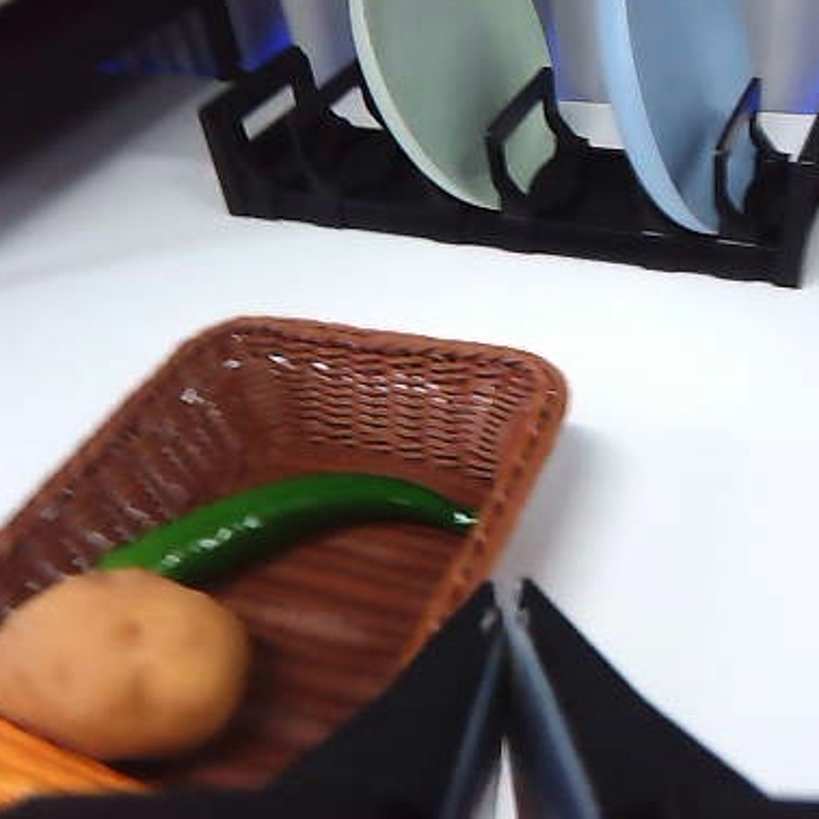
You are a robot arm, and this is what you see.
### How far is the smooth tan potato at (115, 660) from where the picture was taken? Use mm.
324mm

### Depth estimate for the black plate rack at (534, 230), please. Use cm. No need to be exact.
63cm

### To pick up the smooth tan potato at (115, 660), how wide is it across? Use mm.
85mm

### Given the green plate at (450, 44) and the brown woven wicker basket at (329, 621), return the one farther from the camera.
the green plate

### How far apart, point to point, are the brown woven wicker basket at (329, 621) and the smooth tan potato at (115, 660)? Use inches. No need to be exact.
4in

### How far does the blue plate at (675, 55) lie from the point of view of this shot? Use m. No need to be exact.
0.60m

